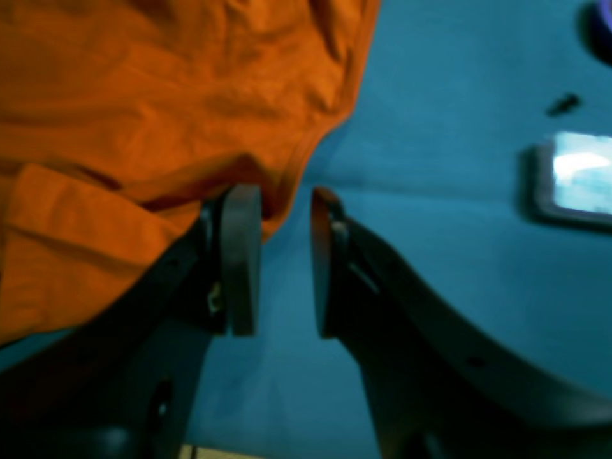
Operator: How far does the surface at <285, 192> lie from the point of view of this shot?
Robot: 182 millimeters
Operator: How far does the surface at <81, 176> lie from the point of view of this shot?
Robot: 209 millimeters
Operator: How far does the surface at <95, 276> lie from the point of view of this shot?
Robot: 180 millimeters
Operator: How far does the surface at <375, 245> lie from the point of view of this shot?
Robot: 86 millimeters
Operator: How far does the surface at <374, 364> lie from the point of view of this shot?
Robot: 80 millimeters
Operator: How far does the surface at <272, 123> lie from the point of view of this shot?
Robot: 223 millimeters
